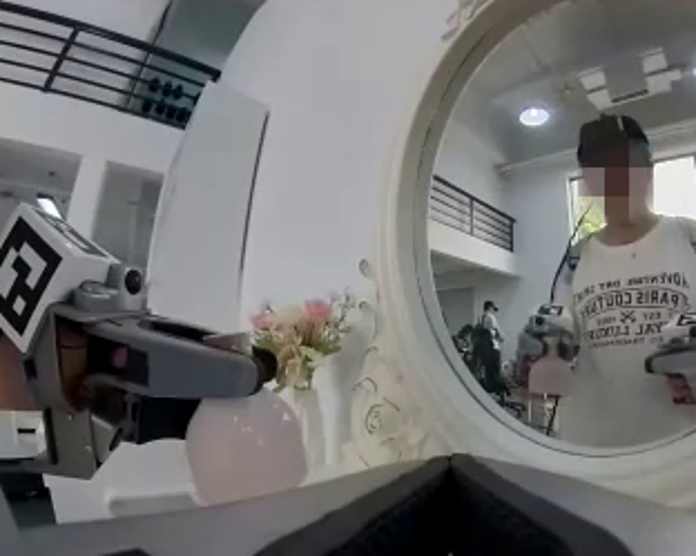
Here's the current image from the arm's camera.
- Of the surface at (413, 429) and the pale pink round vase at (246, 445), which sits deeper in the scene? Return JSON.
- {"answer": "surface at (413, 429)"}
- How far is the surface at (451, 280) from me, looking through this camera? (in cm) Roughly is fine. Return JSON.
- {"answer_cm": 42}
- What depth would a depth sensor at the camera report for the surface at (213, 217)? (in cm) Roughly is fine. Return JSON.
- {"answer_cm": 115}
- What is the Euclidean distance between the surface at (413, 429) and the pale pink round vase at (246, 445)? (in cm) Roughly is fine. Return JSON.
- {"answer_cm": 26}
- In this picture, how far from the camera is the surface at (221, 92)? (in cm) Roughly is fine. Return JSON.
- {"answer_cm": 118}
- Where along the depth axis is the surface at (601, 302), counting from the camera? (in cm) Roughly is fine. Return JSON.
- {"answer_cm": 26}
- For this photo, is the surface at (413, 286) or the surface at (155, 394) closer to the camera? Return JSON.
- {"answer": "surface at (155, 394)"}
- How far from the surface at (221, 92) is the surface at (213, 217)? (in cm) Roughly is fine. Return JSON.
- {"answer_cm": 46}
